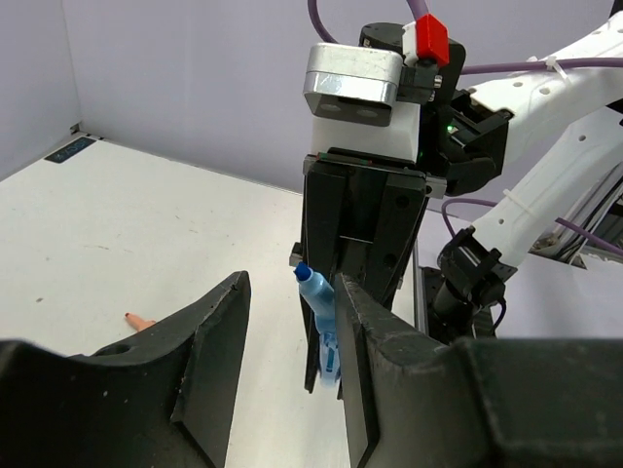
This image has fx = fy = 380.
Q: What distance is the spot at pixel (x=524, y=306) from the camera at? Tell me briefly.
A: 64 centimeters, roughly.
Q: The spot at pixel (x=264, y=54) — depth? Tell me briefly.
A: I'd estimate 68 centimeters.
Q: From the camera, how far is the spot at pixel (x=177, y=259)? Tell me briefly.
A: Roughly 57 centimeters from the viewpoint.
